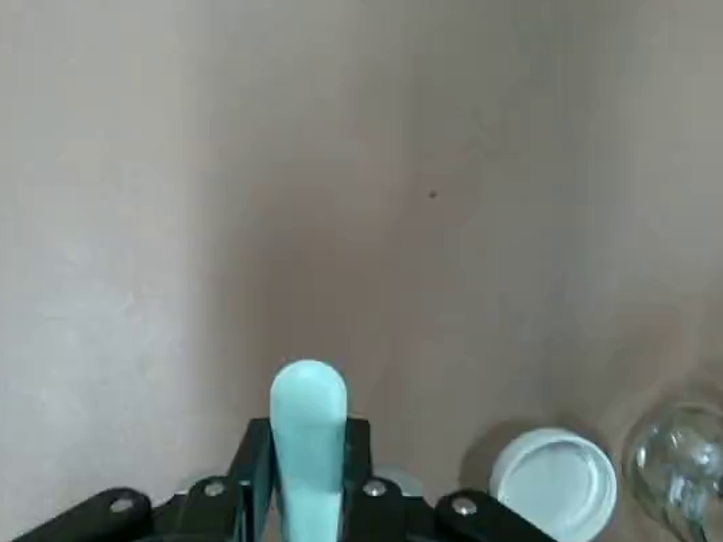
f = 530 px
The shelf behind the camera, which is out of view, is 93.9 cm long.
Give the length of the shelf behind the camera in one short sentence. The shelf is 93.9 cm long.
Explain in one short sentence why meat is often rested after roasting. Resting lets the meat hold on to more of its juices when it is cut.
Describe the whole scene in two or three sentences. A black gripper at the bottom of the view holds a pale turquoise object with a rounded end above a plain, light brownish-grey surface. To the right are a round white object with a raised rim and a clear, shiny, transparent item at the edge of the view. The rest of the surface is mostly bare, with soft shadows and a tiny dark speck.
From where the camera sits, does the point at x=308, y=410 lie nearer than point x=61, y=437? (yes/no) Yes.
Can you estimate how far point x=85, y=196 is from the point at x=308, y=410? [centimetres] About 22.9 centimeters.
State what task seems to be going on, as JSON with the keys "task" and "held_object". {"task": "holding or moving an object over a surface", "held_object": "pale turquoise object with a rounded end"}
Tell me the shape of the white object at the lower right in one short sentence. It is round, with a raised rim.
